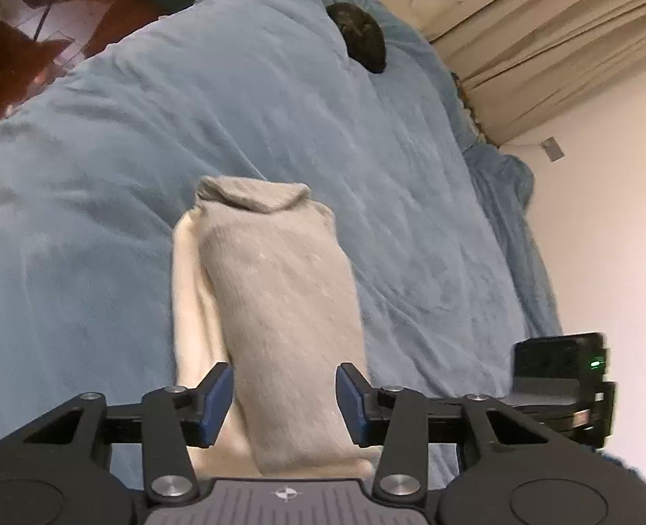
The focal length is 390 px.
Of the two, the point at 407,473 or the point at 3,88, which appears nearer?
the point at 407,473

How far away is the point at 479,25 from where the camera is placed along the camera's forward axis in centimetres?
149.8

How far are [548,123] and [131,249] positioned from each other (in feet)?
7.535

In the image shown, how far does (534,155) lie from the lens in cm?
185.9

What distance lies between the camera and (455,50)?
5.372 feet

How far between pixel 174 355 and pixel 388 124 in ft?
2.585

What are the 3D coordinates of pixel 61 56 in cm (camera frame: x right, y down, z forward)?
(-87.5, -73.6, 98.5)

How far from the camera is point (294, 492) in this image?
2.35 inches

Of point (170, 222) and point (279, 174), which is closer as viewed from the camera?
point (170, 222)

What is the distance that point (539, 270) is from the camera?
55.54 inches

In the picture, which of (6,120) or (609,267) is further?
(609,267)

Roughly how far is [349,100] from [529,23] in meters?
1.463

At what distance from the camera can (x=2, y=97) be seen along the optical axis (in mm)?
805

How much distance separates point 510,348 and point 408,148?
50.1cm

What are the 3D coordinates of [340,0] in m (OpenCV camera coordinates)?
(0.083, -0.907, 1.135)

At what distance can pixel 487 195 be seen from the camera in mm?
1577

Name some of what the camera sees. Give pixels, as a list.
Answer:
- folded grey garment (283, 294)

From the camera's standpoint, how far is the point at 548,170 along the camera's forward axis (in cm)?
176.1
